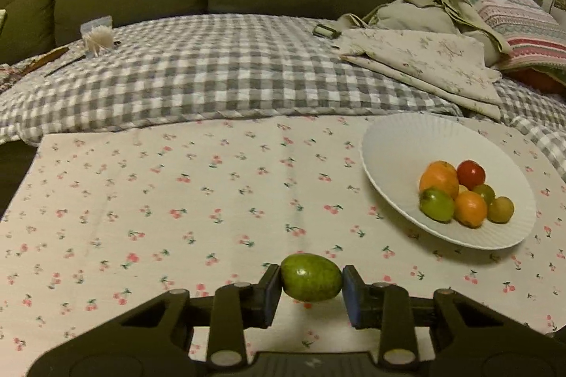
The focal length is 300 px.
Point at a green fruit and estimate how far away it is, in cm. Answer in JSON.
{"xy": [310, 278], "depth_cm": 13.7}
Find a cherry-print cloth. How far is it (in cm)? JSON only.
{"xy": [110, 221], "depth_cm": 24.6}
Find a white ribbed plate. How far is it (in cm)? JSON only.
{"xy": [400, 144], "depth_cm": 33.2}
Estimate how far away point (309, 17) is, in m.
0.72
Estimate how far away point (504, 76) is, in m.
0.55
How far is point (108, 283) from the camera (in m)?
0.20
